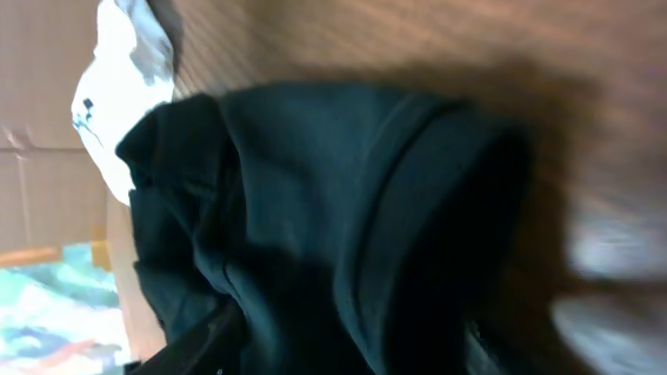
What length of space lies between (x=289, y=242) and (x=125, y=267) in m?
0.56

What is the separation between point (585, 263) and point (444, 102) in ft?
0.15

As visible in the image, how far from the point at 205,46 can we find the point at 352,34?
163 mm

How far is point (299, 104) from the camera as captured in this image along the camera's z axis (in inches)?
5.72

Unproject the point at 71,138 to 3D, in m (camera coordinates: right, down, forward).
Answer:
(-0.453, -0.085, 0.668)

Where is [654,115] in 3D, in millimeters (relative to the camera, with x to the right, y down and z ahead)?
(60, -13, 69)

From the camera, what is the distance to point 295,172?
14.5cm

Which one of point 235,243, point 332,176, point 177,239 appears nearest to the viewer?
point 332,176

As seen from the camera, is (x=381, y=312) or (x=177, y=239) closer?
(x=381, y=312)

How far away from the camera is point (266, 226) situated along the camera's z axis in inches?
6.07

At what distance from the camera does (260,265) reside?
15.0 cm

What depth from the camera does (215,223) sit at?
0.610 feet

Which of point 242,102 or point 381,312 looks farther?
point 242,102

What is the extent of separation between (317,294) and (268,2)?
14.2cm

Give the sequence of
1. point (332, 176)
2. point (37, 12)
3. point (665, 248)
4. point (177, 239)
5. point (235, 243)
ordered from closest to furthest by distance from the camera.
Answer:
point (665, 248) → point (332, 176) → point (235, 243) → point (177, 239) → point (37, 12)

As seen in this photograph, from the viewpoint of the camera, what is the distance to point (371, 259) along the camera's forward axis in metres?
0.09

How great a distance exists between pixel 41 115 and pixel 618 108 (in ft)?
2.55

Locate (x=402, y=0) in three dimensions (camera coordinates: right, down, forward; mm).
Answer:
(22, -58, 118)

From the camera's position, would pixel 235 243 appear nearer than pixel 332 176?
No

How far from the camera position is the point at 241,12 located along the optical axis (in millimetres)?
214

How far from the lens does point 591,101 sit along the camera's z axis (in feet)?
0.25

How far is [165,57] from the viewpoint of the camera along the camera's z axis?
32.0 centimetres

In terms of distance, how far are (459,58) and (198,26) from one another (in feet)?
0.76
